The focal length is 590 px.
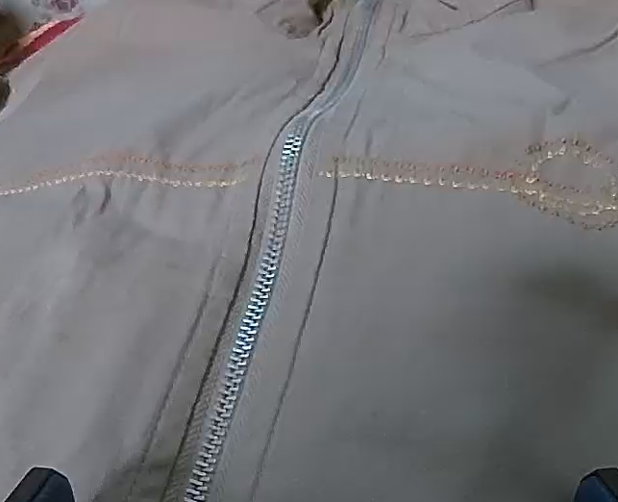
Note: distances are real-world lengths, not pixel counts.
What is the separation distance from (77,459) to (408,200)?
0.365ft

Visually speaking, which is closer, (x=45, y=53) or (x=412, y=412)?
(x=412, y=412)

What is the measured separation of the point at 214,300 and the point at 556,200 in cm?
9.8

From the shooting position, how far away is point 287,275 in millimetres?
156

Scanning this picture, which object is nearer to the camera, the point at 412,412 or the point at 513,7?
the point at 412,412

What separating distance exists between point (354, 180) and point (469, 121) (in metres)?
0.04

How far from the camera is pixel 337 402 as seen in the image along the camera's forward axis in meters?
0.13

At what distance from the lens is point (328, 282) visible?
0.498ft

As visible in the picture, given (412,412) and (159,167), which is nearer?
(412,412)

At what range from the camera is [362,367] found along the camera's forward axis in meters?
0.13

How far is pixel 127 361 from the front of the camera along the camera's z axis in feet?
0.47

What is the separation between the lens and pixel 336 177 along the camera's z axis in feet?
0.58

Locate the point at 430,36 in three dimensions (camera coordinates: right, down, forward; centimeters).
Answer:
(4.9, -8.9, 23.1)

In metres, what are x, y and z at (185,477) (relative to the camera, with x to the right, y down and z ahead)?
(-0.027, 0.049, 0.120)

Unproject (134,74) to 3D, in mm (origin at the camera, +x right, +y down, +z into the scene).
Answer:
(-83, -85, 266)

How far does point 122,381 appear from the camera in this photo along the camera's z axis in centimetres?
14.0

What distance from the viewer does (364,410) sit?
4.89 inches

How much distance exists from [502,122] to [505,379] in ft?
0.30

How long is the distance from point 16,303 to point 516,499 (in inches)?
5.84

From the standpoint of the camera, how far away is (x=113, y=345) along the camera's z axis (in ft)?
0.48

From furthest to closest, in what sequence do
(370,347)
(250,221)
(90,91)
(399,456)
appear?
(90,91) → (250,221) → (370,347) → (399,456)

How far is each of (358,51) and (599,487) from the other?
199mm

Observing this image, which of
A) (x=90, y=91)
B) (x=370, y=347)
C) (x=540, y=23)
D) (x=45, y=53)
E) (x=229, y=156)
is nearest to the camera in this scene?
(x=370, y=347)
